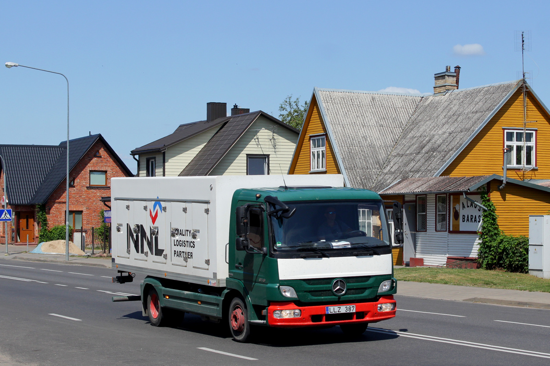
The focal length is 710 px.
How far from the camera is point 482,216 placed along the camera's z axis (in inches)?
981

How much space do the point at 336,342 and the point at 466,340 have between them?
203 centimetres

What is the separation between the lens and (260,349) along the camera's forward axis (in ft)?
33.5

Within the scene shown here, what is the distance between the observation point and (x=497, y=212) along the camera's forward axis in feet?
83.8

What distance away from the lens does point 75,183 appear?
52812 millimetres

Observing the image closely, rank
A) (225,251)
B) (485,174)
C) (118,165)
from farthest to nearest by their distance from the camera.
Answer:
(118,165)
(485,174)
(225,251)

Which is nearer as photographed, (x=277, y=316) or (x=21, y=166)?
(x=277, y=316)

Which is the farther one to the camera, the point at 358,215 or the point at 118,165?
the point at 118,165

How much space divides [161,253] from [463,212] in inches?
633

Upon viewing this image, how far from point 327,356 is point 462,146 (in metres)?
19.6

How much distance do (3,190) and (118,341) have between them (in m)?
48.5

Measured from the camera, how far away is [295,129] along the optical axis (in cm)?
4428

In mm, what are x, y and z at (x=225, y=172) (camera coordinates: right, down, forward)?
(-2950, -639, 41906)

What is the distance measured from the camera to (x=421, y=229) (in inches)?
1090

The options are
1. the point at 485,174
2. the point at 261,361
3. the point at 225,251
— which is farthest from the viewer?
the point at 485,174

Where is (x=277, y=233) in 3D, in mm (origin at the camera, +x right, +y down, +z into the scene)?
(29, 715, 10062)

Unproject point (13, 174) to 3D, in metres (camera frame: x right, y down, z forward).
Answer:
(-20.23, -0.69, 54.75)

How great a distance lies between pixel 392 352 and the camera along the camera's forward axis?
977cm

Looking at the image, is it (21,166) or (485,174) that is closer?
(485,174)

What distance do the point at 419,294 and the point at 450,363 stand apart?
9712 mm

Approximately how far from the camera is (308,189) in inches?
431

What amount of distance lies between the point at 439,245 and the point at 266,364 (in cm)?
1888

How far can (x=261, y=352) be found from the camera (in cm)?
994
